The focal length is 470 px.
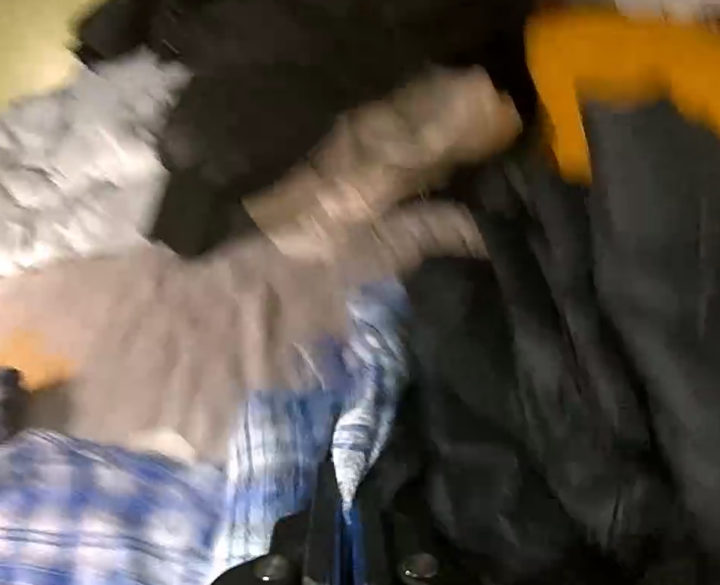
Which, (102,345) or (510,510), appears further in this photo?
(102,345)

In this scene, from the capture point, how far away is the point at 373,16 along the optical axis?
451mm

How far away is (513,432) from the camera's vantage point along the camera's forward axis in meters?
0.130

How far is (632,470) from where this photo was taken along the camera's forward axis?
0.100m

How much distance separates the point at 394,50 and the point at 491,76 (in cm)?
15.0

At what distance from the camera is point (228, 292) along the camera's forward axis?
15.17 inches

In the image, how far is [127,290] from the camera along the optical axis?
41.8cm

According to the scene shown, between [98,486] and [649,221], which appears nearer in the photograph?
[649,221]

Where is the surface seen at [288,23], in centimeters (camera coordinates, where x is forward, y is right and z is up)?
(43.1, -7.2, 29.0)

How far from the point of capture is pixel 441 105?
1.644 feet

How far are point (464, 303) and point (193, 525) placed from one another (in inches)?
5.85

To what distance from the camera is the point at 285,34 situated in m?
0.430

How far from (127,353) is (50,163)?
57.0cm

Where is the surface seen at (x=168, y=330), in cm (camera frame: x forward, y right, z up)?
(34.4, -15.1, -2.7)

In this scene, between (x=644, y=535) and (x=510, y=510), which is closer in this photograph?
(x=644, y=535)

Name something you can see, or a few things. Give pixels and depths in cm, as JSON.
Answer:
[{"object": "dark jacket", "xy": [685, 336], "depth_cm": 10.0}, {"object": "plaid shirt", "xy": [6, 526], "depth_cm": 17.2}]

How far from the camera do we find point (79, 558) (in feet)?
0.514

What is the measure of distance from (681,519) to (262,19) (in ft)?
1.721
